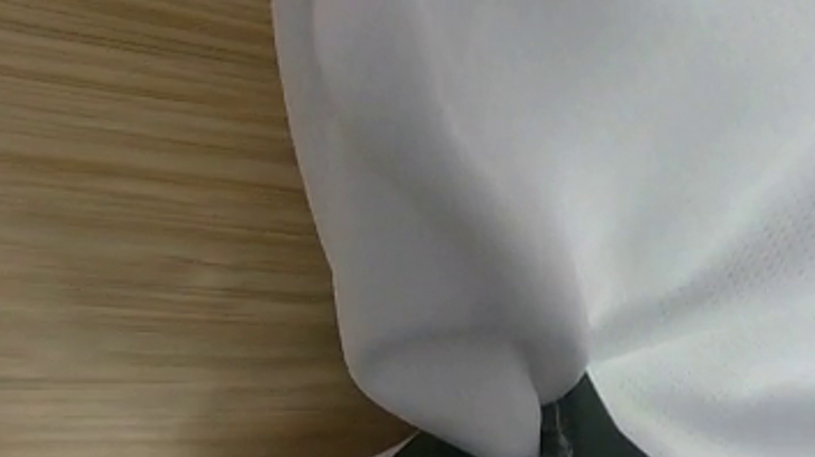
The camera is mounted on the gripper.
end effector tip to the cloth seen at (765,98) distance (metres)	0.057
